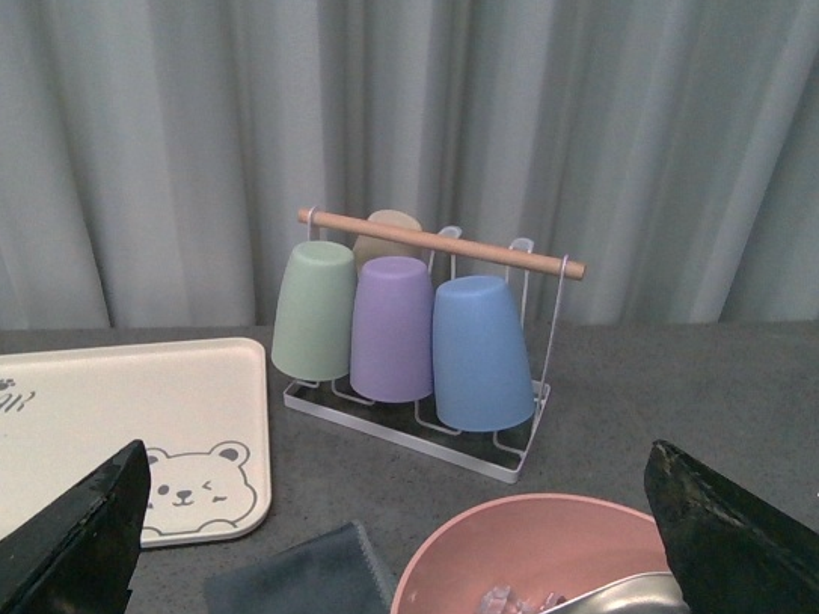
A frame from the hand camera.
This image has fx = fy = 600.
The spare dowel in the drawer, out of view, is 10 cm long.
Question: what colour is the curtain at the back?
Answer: grey

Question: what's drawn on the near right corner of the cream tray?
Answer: a winking bear

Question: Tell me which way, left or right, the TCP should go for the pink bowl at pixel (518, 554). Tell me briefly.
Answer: Looks like right.

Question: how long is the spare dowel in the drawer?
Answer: The spare dowel is 10 cm long.

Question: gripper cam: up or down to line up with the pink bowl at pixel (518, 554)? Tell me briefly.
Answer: Down.

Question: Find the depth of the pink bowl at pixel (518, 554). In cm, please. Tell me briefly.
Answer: I'd say 35.5 cm.

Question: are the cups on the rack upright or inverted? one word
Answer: Inverted

